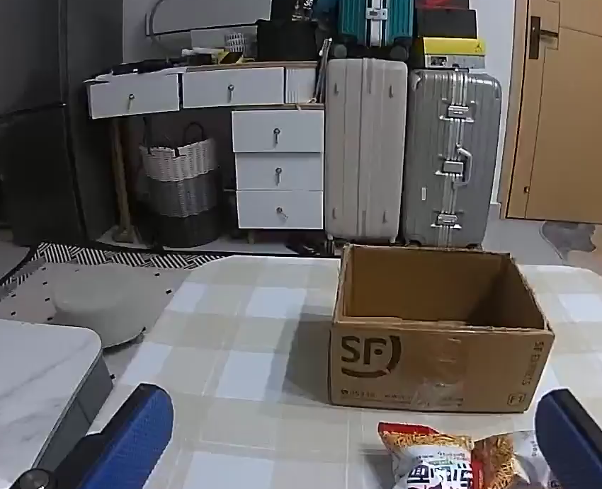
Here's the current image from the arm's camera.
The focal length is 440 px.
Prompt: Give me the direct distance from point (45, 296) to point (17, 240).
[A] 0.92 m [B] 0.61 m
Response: A

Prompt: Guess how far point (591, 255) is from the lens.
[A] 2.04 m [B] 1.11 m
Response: A

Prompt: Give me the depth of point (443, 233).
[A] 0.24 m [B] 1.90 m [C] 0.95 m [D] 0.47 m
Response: B

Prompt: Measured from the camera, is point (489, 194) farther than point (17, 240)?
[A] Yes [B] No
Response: B

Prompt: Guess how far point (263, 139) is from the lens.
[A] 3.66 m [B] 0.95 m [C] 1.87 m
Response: C

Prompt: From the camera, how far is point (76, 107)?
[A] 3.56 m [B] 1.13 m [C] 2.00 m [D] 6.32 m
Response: C

